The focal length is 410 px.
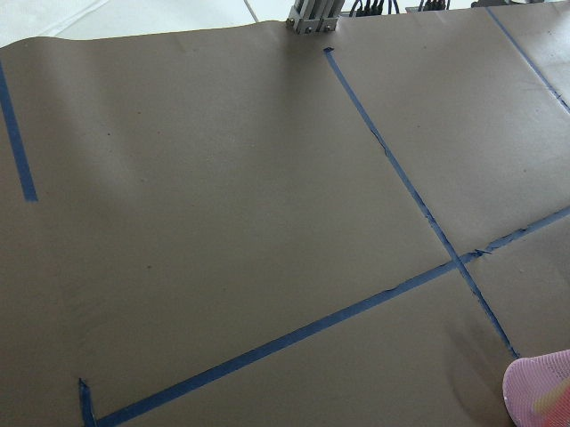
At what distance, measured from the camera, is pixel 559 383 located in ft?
1.369

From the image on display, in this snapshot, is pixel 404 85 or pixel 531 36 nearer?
pixel 404 85

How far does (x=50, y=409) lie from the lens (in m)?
0.312

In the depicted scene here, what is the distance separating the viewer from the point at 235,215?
431 millimetres

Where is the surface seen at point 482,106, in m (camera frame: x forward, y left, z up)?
(0.633, -0.301, 0.168)

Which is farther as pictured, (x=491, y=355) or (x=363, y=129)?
(x=363, y=129)

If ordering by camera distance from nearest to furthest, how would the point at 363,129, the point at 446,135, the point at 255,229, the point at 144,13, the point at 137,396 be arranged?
the point at 137,396
the point at 255,229
the point at 363,129
the point at 446,135
the point at 144,13

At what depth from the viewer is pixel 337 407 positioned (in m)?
0.372

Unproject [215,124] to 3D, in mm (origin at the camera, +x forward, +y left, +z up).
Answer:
(477, 80, 106)

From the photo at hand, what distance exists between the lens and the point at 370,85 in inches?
22.92

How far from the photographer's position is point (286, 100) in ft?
1.719

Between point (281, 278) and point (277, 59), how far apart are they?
1.007ft

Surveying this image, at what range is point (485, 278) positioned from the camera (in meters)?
0.484

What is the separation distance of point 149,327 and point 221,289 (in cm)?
7.2

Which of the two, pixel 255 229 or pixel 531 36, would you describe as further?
pixel 531 36

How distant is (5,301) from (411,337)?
37.2 centimetres

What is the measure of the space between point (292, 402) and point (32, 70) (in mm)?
429

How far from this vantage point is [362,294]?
43.0 cm

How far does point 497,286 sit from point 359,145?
235 mm

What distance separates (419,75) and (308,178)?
28.2cm

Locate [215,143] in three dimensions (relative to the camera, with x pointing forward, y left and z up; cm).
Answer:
(46.5, 7.9, 8.1)

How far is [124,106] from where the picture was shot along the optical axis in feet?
1.488

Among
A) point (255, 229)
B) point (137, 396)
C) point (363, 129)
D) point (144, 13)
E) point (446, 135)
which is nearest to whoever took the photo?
point (137, 396)
